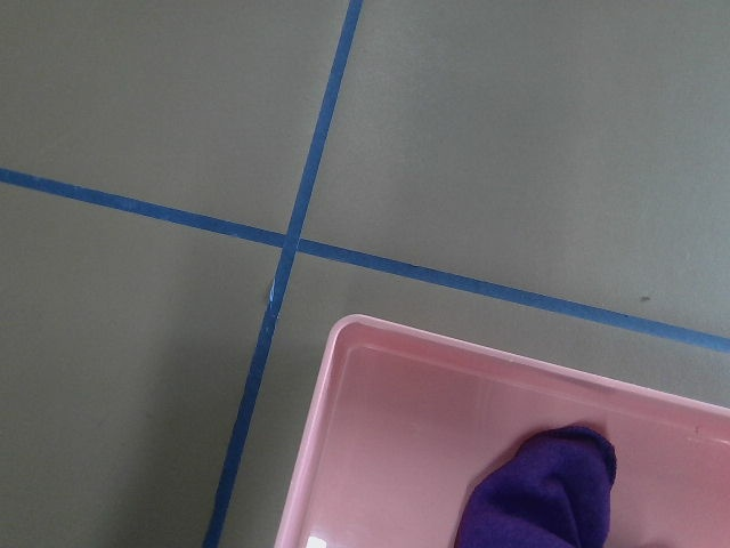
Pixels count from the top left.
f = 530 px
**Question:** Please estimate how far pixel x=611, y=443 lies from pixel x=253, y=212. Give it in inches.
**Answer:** 11.7 inches

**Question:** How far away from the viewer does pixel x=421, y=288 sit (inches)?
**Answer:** 14.8 inches

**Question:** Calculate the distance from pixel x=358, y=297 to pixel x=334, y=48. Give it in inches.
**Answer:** 7.6 inches

